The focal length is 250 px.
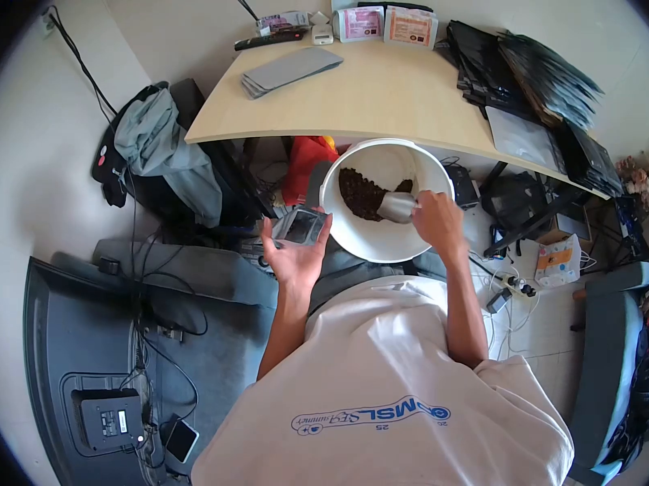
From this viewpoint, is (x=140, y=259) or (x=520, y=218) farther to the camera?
(x=520, y=218)

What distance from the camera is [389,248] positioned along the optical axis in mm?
510

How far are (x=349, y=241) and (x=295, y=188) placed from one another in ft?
2.165

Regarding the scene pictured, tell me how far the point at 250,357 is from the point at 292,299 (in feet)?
1.065

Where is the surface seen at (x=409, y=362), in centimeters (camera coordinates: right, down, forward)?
(11.4, 16.2, 29.8)

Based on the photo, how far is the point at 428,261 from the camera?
48.1 cm

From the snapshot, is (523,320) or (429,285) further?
(523,320)

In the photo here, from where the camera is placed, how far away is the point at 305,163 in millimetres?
1006

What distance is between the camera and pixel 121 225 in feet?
1.933

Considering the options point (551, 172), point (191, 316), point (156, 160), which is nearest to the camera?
point (551, 172)

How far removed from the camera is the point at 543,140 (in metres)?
0.334

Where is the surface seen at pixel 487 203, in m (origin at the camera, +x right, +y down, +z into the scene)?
(0.802, -0.207, 1.035)

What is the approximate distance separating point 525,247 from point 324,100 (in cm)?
123.8

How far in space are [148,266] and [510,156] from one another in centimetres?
84.1

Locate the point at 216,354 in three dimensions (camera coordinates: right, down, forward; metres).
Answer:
(-0.292, 0.291, 0.570)

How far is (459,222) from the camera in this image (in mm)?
328

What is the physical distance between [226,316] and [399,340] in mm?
468

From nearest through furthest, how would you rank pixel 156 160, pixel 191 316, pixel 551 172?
pixel 551 172, pixel 156 160, pixel 191 316

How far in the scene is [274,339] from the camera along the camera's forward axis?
1.263 feet

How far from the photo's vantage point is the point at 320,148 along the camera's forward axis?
0.962m

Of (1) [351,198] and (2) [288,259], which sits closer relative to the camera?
(2) [288,259]

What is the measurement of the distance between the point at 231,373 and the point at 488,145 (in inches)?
30.36

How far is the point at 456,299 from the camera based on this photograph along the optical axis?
32.2 centimetres
